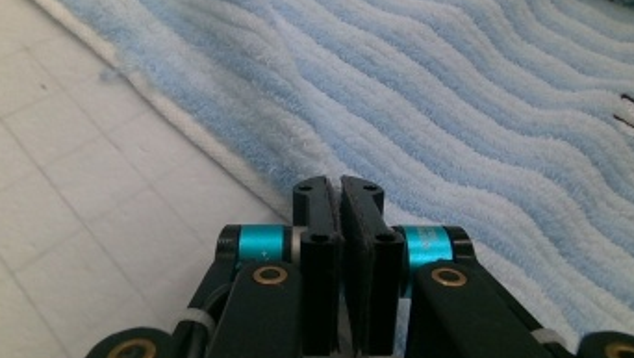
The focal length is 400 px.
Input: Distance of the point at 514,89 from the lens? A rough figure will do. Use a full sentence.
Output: In camera coordinates, the point at 514,89 has a depth of 17 cm.
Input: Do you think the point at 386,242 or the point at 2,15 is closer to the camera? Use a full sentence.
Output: Comparing how far the point at 386,242 and the point at 2,15 are from the camera, the nearer is the point at 386,242.
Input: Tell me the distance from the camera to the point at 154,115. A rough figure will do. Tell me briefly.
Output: The point at 154,115 is at a depth of 13 cm.
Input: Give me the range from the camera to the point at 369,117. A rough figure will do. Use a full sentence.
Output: Relative to the camera, the point at 369,117 sits at a depth of 14 cm.
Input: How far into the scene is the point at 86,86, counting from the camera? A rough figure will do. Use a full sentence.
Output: Seen from the camera, the point at 86,86 lies at a depth of 13 cm.
